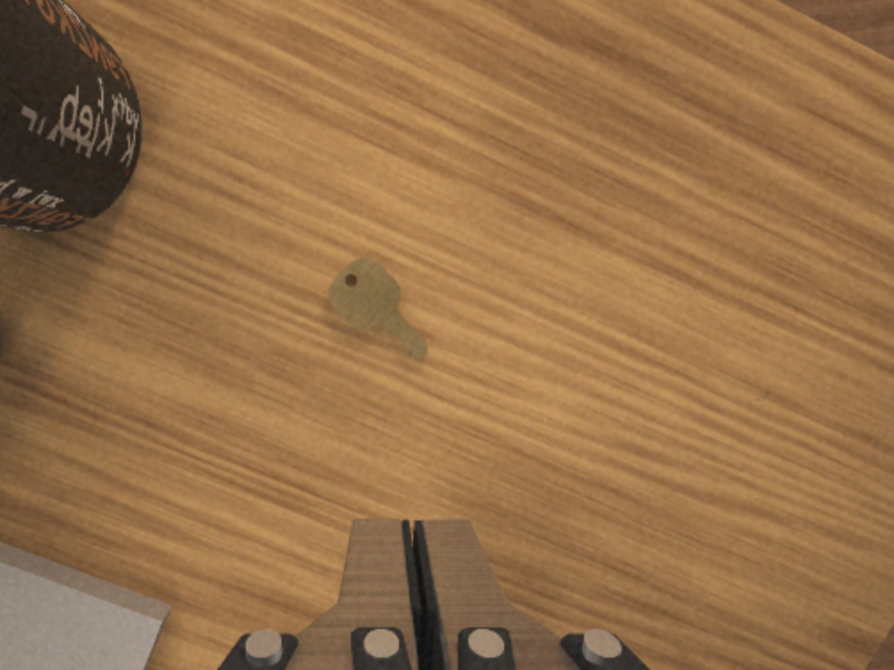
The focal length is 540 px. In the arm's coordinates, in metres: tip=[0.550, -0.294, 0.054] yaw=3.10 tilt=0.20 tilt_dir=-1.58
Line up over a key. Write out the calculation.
Key: at (374, 303)
Going straight down, the gripper lands at: (388, 435)
Offset right in the image ≈ -0.005 m
Offset up in the image ≈ 0.046 m
Image right, in the arm's axes = (cos(yaw), sin(yaw)) = (cos(3.10), sin(3.10)) = (-0.999, 0.042)
Image up, in the arm's axes = (-sin(yaw), cos(yaw)) = (-0.042, -0.999)
Move = offset right · image right + offset up · image up = -0.005 · (-0.999, 0.042) + 0.046 · (-0.042, -0.999) = (0.003, -0.046) m
Target = tip + move = (0.550, -0.294) + (0.003, -0.046) = (0.553, -0.340) m
Distance to move = √(0.003² + (-0.046)²) = 0.046 m
Lined up before the move (within 0.02 m)? 0.046 ≥ 0.02, so no
